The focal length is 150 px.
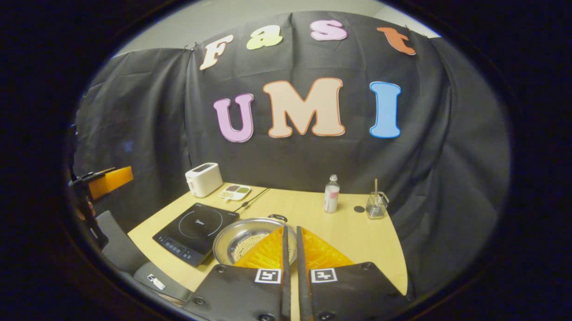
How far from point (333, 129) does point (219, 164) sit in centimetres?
68.6

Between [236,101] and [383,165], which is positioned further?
[236,101]

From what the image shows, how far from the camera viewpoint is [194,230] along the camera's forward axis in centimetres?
42.0

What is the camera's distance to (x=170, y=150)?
2.711 feet

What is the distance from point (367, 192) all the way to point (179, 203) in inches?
40.77

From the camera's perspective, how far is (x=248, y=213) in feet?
2.065

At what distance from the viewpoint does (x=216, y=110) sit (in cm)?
74.1

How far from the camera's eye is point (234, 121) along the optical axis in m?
0.726

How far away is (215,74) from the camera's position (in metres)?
0.675

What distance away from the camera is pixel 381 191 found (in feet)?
2.084

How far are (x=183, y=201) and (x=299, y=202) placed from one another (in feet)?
2.178

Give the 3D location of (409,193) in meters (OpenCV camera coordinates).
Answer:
(0.688, 0.199, 0.590)

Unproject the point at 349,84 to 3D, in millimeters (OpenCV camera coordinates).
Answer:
(261, -363, 502)

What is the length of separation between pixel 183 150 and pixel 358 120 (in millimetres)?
1153

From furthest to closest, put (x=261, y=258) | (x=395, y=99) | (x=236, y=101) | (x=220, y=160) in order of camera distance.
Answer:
(x=220, y=160) → (x=236, y=101) → (x=395, y=99) → (x=261, y=258)

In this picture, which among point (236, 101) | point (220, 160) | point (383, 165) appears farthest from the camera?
point (220, 160)

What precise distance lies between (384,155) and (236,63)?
93.2 cm

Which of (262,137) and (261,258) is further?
(262,137)

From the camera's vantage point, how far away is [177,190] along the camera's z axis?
34.68 inches

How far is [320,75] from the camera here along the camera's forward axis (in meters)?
0.524

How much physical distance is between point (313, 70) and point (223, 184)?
896mm

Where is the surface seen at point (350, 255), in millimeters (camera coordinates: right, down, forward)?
(208, 347, 353)

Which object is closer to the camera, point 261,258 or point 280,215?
point 261,258
